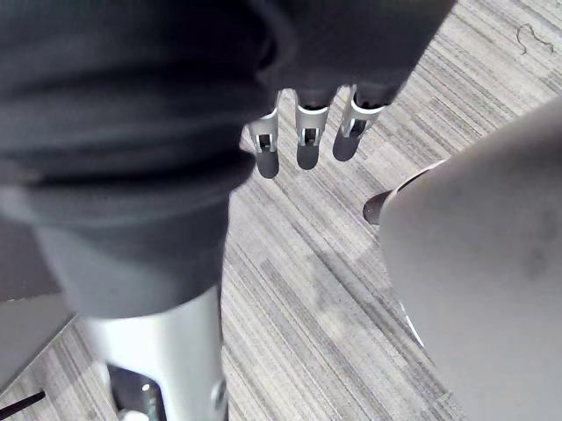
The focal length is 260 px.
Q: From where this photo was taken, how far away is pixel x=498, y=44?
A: 59.2 centimeters.
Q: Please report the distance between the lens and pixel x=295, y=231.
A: 69.4 centimeters.
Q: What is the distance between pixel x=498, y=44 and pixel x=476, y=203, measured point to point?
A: 72.9 centimeters.
